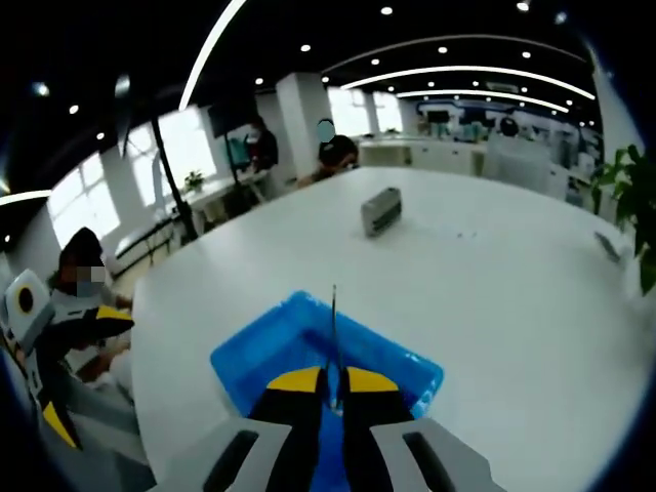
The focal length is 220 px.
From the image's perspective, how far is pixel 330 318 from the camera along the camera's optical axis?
0.20 m

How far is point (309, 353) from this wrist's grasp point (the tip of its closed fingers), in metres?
0.10

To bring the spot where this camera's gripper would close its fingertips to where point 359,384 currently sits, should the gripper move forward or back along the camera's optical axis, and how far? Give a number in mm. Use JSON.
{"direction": "back", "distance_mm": 43}

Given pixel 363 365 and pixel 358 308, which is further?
pixel 358 308

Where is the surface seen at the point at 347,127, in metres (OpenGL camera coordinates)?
(0.407, 3.133, -4.363)

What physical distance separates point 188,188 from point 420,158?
3.10 m

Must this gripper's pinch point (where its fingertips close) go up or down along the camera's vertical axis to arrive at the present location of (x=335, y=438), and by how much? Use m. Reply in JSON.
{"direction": "down", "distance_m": 0.084}

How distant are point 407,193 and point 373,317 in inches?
19.35

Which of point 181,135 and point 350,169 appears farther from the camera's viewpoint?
point 181,135

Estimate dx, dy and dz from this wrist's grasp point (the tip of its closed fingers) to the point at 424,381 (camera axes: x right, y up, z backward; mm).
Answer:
(67, -28, -10)

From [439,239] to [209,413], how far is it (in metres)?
0.44

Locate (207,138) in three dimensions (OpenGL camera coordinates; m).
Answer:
(-2.225, 2.237, -3.020)

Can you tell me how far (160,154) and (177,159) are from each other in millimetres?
3385

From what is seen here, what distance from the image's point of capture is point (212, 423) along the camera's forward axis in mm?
154

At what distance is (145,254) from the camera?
2906 millimetres

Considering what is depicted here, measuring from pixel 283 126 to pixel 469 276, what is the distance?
14.773 feet

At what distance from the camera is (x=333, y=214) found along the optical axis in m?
0.56

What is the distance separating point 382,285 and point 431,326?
0.312 ft

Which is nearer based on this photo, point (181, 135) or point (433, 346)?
point (433, 346)

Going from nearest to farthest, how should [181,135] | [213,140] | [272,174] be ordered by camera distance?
1. [272,174]
2. [181,135]
3. [213,140]

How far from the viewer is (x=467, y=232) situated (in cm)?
37.2

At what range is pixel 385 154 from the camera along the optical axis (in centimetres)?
280.5

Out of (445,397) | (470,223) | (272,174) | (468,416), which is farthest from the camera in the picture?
(272,174)

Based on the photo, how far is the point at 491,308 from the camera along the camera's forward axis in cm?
21.5

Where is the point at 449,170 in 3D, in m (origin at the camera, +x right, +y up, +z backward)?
(1.305, 1.006, -1.982)

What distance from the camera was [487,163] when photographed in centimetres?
100.7

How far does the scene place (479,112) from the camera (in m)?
2.95
